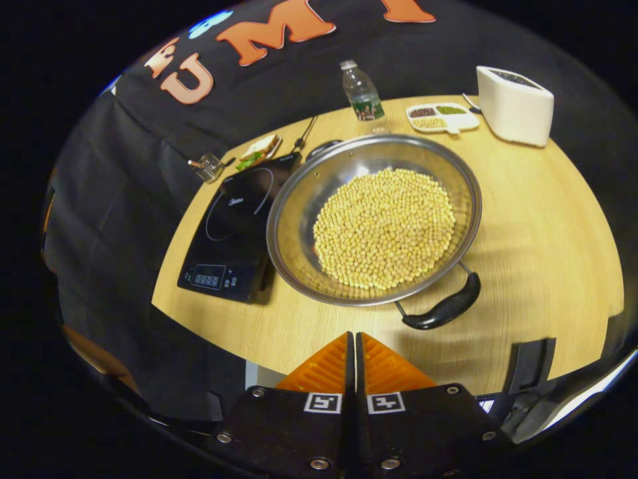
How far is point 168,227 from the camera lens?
897 millimetres

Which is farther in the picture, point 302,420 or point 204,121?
point 204,121

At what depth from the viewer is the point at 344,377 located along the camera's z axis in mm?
82

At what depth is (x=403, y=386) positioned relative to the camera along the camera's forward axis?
0.07m

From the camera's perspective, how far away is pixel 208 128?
83.0 cm

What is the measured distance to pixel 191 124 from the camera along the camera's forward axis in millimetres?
780

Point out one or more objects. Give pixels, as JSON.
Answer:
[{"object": "water bottle", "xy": [360, 94]}, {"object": "black induction cooktop", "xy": [235, 229]}, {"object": "sandwich", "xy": [260, 150]}, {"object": "white toaster", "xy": [515, 104]}, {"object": "steel pot", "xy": [297, 219]}, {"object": "small glass", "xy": [211, 166]}]

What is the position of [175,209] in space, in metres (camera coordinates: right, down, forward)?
(-0.749, -0.196, 0.947)

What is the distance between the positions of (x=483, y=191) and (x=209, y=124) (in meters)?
1.09

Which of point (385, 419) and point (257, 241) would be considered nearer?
point (385, 419)

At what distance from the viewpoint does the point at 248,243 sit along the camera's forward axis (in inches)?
13.15

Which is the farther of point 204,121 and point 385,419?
point 204,121

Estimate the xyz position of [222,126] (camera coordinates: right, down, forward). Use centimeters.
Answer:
(-46.5, -60.7, 83.1)

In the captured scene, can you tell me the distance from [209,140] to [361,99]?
90.1 cm

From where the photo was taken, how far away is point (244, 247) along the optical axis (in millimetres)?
335

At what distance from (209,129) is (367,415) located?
117.7cm

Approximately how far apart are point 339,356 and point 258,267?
8.75 inches

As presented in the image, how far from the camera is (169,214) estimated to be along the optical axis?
91.4 cm
